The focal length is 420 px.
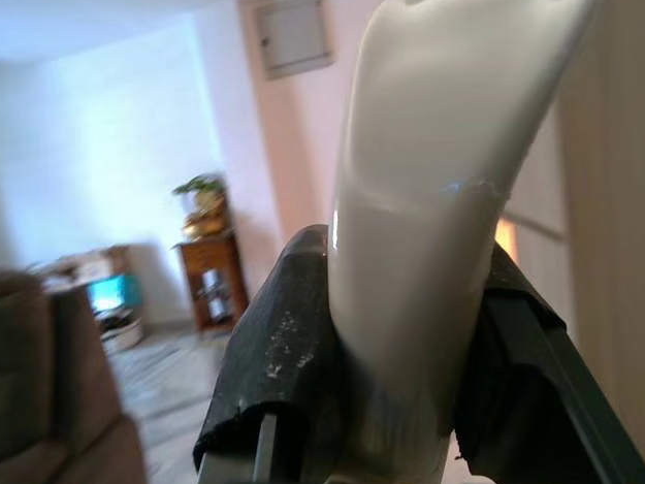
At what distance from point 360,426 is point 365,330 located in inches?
0.66

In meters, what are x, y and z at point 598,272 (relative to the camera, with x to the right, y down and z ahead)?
(0.554, 0.062, 0.835)

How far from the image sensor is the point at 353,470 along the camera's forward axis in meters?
0.07

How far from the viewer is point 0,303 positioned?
0.96 m

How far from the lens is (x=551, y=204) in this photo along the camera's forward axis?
93.4 centimetres

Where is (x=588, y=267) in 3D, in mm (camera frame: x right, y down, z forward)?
(536, 52, 836)

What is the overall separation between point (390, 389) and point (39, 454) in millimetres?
1194

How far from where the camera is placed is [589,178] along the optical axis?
80.5 centimetres

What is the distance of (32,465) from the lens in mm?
908

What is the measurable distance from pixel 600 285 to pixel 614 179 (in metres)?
0.21

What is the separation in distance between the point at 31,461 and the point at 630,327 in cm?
129.9

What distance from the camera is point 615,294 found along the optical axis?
0.84 m

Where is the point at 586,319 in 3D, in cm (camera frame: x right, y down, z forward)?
(54.5, 15.9, 85.7)

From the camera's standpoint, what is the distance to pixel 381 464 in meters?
0.07

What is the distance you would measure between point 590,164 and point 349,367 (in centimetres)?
91.6

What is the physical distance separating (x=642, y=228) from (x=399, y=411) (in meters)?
0.96

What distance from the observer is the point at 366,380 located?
0.202 ft

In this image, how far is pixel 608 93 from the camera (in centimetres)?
77.9
